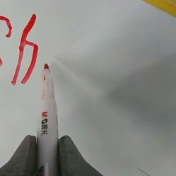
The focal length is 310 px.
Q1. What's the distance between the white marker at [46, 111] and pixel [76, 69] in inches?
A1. 2.0

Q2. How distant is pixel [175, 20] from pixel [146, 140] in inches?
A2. 3.1

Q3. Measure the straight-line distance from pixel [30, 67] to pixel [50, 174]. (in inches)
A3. 4.2

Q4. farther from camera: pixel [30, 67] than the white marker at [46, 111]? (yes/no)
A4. Yes.

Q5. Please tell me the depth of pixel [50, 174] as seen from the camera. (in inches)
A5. 4.4

